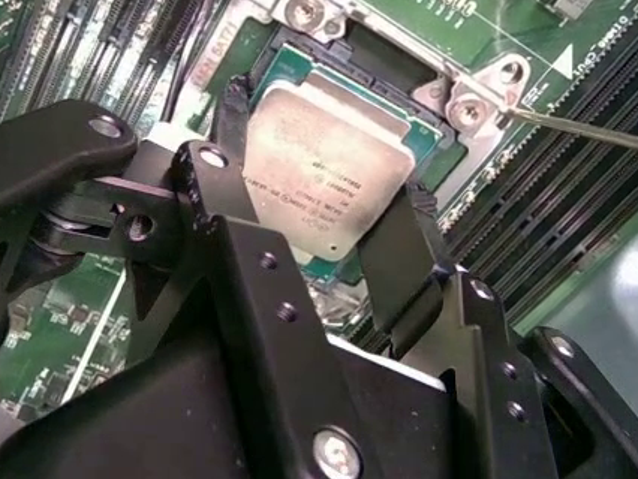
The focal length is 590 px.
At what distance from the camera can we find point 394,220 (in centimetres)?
15.0

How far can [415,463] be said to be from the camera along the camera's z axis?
3.13 inches

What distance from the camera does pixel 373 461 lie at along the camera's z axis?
0.220ft

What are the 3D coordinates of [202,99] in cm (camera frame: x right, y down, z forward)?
(-2.8, -3.4, 14.2)

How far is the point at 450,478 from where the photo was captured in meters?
0.08

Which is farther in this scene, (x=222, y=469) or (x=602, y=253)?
(x=602, y=253)

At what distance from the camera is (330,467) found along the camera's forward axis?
0.06 meters

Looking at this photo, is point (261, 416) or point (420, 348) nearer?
point (261, 416)

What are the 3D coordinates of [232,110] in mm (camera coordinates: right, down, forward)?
(-20, -29, 132)

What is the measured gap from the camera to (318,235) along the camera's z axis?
15.8 cm

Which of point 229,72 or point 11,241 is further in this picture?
point 229,72

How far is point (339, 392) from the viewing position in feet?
0.24

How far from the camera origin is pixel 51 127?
0.09 meters

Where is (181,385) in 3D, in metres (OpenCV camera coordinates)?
(-0.016, 0.017, 0.070)

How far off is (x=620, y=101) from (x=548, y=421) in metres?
0.08

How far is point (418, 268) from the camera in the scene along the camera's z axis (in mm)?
135

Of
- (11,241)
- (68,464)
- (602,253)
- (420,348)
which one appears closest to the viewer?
(68,464)

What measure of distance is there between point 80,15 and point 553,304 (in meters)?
0.15

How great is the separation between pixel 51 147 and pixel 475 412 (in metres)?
0.07

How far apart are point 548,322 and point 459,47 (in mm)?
93

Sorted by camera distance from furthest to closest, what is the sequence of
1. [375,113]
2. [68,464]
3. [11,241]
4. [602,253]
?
[602,253] → [375,113] → [11,241] → [68,464]

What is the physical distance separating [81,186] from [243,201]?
2.7 centimetres

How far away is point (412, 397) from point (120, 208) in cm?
5.7
